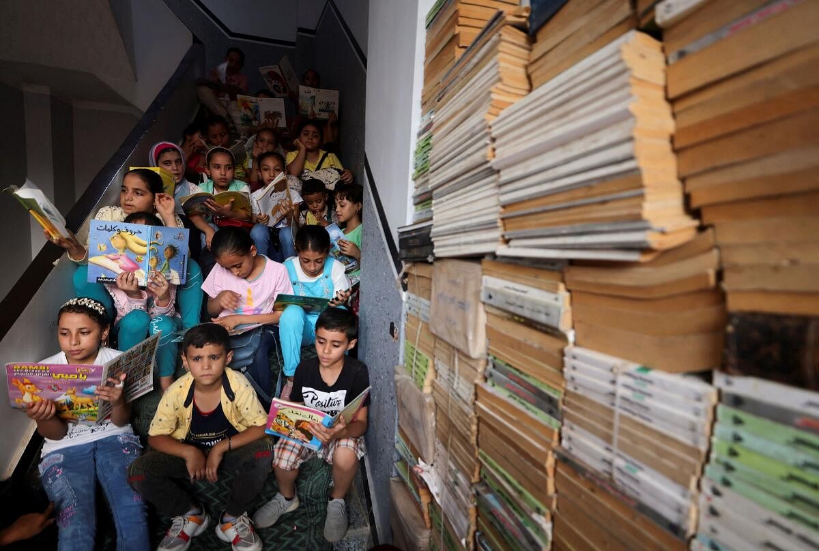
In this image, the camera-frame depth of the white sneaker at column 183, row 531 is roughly 148.8 centimeters.
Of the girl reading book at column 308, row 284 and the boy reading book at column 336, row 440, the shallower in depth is the boy reading book.
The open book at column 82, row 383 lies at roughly 145.4 centimeters from the camera.
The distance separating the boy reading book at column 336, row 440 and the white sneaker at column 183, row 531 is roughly 50.8 centimeters.
